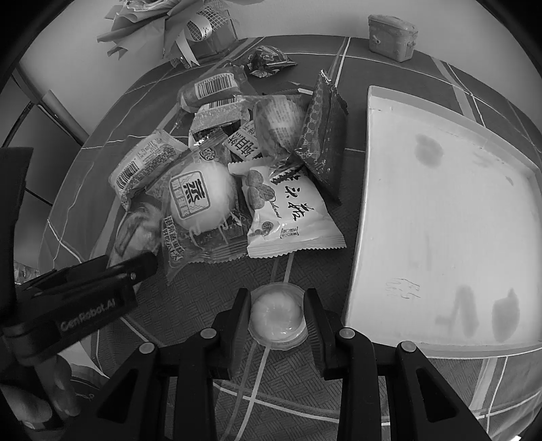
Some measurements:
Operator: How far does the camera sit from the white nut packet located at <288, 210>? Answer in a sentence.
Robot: The distance from the camera to the white nut packet located at <288, 210> is 5.1 in.
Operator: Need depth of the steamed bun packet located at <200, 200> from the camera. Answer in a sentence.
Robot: The camera sees the steamed bun packet located at <200, 200> at a depth of 5.2 in.
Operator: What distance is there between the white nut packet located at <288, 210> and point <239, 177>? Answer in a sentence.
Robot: distance from the white nut packet located at <288, 210> to point <239, 177> is roughly 1.9 in
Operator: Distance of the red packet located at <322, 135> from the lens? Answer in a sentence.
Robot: The estimated depth of the red packet located at <322, 135> from the camera is 5.2 in.
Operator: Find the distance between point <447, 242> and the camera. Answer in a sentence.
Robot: The estimated depth of point <447, 242> from the camera is 4.9 in.
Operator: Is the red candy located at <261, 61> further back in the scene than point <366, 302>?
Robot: yes
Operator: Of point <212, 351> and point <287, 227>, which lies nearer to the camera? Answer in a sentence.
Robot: Depth-wise, of point <212, 351> and point <287, 227>, the nearer is point <212, 351>.
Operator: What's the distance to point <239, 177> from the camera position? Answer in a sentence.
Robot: In camera coordinates, point <239, 177> has a depth of 5.8 in.
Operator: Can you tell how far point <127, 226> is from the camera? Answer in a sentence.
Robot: Point <127, 226> has a depth from the camera of 5.2 in.
